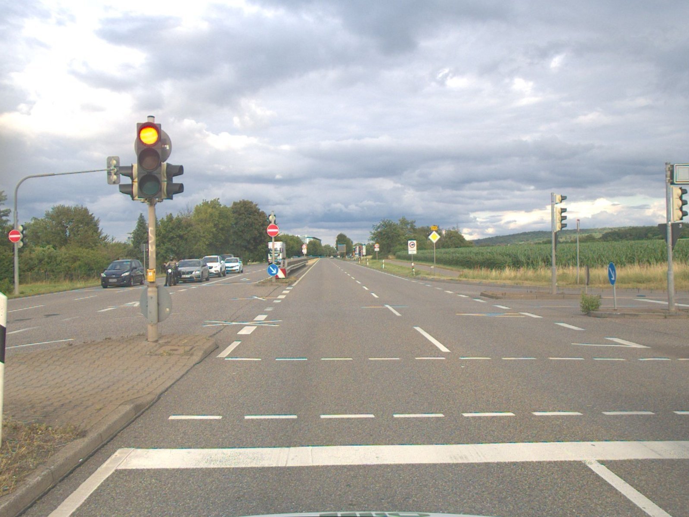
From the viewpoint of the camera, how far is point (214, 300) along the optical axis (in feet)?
81.1

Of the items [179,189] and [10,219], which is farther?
[10,219]

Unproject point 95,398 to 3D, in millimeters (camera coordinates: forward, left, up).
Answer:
(7084, 2538, -1360)

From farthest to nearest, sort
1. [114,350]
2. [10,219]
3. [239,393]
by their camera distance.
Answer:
[10,219] > [114,350] > [239,393]

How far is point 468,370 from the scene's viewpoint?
30.8 ft

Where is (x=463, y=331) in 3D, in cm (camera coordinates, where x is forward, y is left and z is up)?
(1442, -246, -144)

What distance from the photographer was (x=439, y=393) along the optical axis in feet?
25.9

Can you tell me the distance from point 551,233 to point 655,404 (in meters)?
19.8

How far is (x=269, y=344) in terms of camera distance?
39.9 feet

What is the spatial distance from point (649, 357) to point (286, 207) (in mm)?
26296

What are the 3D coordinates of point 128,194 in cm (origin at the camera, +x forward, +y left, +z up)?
(1119, 349, 99)

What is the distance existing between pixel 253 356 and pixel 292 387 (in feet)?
8.55

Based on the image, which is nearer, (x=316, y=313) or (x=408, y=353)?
(x=408, y=353)

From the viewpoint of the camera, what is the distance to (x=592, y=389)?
811 centimetres

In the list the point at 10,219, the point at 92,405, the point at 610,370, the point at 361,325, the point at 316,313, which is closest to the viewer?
the point at 92,405

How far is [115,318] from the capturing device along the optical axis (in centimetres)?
1817

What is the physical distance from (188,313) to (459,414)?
13622mm

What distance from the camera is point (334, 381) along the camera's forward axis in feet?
27.9

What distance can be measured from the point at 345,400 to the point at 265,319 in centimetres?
961

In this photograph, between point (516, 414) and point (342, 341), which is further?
point (342, 341)

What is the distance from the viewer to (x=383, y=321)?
16.5 meters

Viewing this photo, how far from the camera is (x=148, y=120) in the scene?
36.8 ft

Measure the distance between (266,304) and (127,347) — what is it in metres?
11.5
